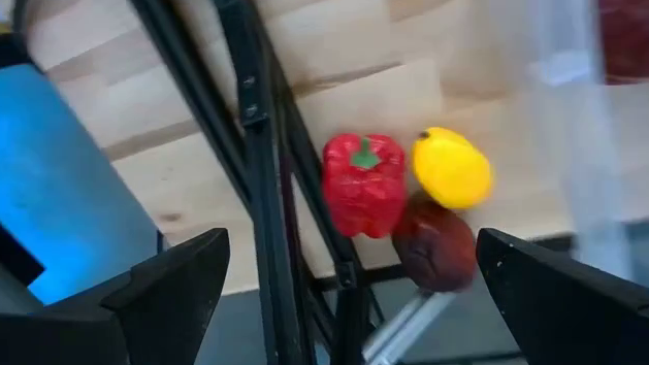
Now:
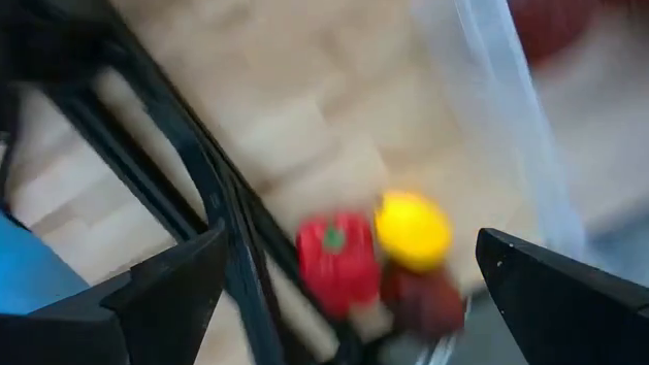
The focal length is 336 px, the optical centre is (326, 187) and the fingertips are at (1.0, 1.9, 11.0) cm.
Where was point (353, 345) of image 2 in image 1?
[352, 270]
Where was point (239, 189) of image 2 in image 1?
[277, 78]
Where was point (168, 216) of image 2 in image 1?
[193, 90]
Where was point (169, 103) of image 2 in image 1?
out of view
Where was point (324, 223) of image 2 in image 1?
[358, 141]
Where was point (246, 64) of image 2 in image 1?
out of view
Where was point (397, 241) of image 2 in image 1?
[431, 178]
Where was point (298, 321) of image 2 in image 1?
[305, 235]
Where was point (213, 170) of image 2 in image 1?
[253, 46]
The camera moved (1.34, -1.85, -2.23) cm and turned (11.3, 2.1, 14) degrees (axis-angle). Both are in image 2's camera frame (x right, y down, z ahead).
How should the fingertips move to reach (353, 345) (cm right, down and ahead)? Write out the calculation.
In image 1: (352, 270)
Lens distortion: small
Corrected for the turn = (352, 270) rotated by (-11.3, -2.1, -14) degrees = (370, 336)
Parallax in x = 370 - 353 = 17 px
Pixels from centre = 370 - 326 = 44 px
Depth = (focal length * move right - pixels from centre * move ahead) / parallax = (336 * 1.34 - 44 * (-2.23)) / 17 = (450.24 - (-98.12)) / 17 = 548.36 / 17 = 32.3 cm
Right of the camera ~ 2.6 cm
Down from the camera ~ 15.4 cm
Offset = (right, down, depth) - fingertips = (2.6, 15.4, 32.3) - (1.0, 1.9, 11.0) = (1.6, 13.5, 21.3) cm
Is that point where the fingertips would close? no
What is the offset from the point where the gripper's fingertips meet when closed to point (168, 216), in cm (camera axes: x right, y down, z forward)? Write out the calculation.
In image 1: (193, 90)
Lens distortion: small
Corrected for the turn = (193, 90) rotated by (-11.3, -2.1, -14) degrees = (171, 193)
Parallax in y = 193 - 216 = -23 px
Pixels from centre = 193 - 187 = 6 px
Depth = (focal length * move down - pixels from centre * move ahead) / parallax = (336 * (-1.85) - 6 * (-2.23)) / (-23) = (-621.6 - (-13.38)) / (-23) = -608.22 / (-23) = 26.4 cm
Right of the camera = (x - centre x) * depth / focal length = (168 - 326) * 26.4 / 336 = -12.4 cm
Down from the camera = (y - centre y) * depth / focal length = (216 - 187) * 26.4 / 336 = 2.3 cm
Offset = (right, down, depth) - fingertips = (-12.4, 2.3, 26.4) - (1.0, 1.9, 11.0) = (-13.4, 0.4, 15.4) cm
Is that point where the fingertips would close? no
